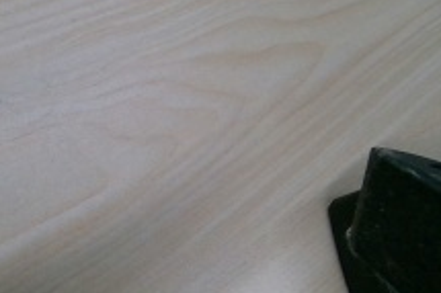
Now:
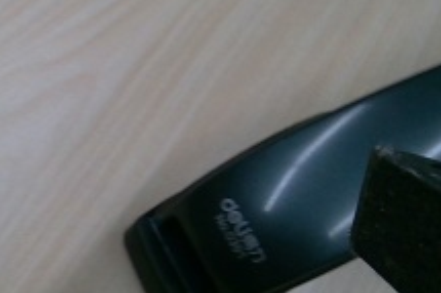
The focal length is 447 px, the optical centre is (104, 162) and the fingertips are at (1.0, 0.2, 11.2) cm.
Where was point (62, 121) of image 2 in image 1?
[288, 79]
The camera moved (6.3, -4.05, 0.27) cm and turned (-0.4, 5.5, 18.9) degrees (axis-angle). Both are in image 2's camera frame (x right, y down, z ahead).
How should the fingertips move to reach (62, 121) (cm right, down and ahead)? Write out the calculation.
Same point in image 1: (288, 79)
Lens distortion: small
Without the rotation = (288, 79) rotated by (0.4, -5.5, -18.9) degrees = (205, 32)
Disparity in x = 205 - 62 = 143 px
Pixels from centre = 205 - 104 = 101 px
Depth = (focal length * move right - pixels from centre * move ahead) / disparity = (447 * 6.3 - 101 * 0.27) / 143 = (2816.1 - 27.27) / 143 = 2788.83 / 143 = 19.5 cm
Right of the camera = (x - centre x) * depth / focal length = (62 - 104) * 19.5 / 447 = -1.8 cm
Down from the camera = (y - centre y) * depth / focal length = (121 - 162) * 19.5 / 447 = -1.8 cm
From the fingertips = (right, down, depth) - fingertips = (-1.8, -1.8, 19.5) - (1.0, 0.2, 11.2) = (-2.8, -2.0, 8.3) cm
Is that point where the fingertips would close? no
